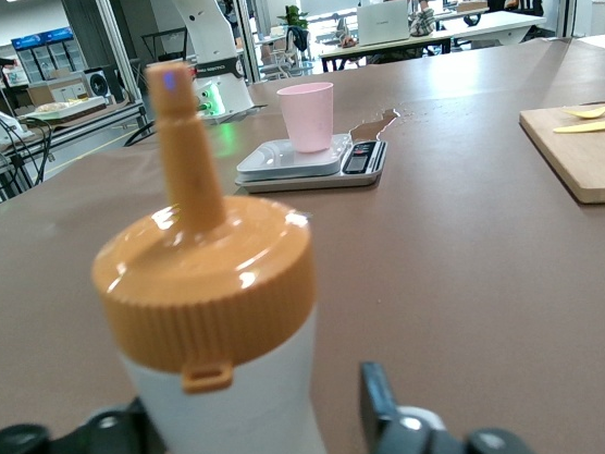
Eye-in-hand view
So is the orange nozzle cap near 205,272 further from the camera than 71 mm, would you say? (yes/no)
yes
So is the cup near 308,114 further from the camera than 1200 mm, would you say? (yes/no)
no
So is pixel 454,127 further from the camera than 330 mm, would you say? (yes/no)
yes
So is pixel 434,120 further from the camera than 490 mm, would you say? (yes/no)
yes
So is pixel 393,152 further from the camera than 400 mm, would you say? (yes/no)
yes
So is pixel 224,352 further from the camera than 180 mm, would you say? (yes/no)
no
